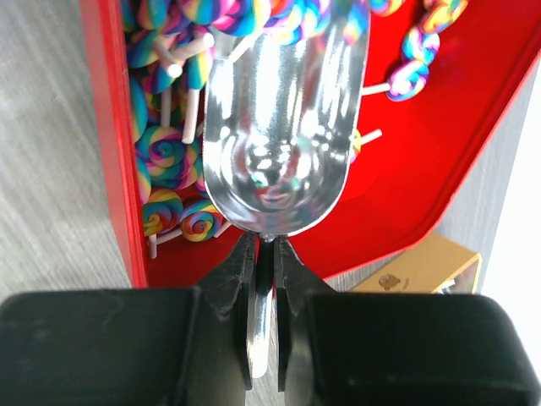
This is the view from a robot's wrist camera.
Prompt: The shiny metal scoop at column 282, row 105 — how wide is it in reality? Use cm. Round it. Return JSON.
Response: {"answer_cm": 6}

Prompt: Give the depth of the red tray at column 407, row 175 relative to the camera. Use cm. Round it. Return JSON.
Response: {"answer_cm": 23}

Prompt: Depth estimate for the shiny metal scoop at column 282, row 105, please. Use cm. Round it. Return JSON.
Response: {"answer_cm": 13}

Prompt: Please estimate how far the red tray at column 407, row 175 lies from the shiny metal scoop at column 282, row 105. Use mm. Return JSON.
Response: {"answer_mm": 133}

